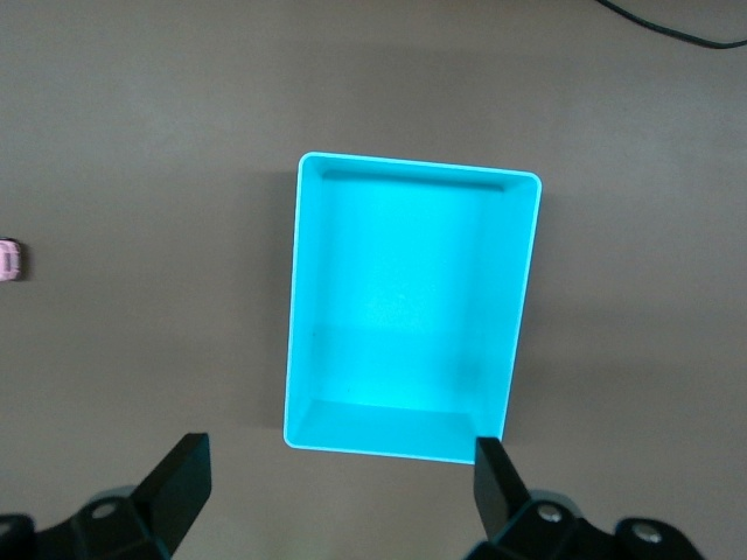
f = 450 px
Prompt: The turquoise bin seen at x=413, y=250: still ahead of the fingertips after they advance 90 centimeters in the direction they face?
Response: no

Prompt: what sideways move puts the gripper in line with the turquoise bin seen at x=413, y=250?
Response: 60 millimeters to the right, roughly.

